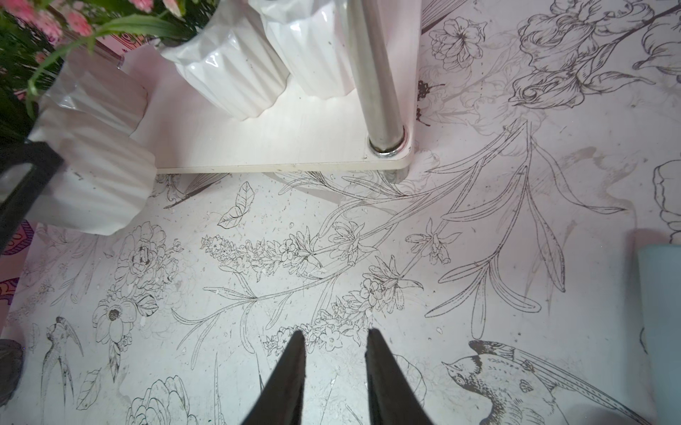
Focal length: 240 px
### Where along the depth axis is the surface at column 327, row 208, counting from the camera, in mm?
264

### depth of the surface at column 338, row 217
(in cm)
25.7

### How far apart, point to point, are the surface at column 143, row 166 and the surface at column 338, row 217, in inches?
7.6

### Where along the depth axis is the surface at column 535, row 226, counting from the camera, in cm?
19.2

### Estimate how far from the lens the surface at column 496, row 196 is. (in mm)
207

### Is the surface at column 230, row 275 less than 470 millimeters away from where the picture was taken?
Yes.

